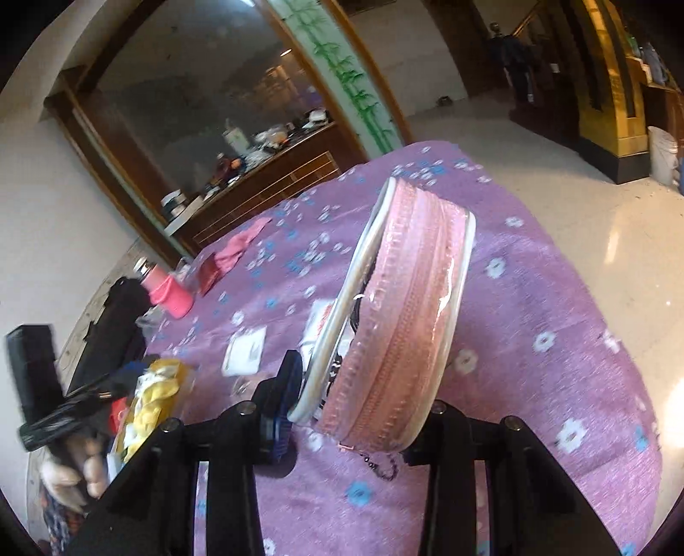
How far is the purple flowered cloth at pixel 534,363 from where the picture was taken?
0.168 metres.
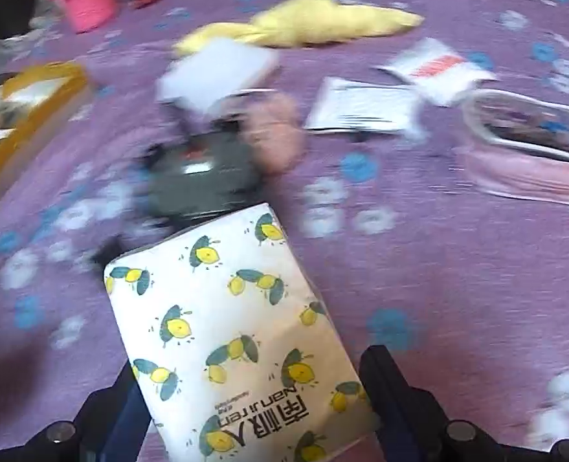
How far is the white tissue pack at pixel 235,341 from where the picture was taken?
0.097 metres.
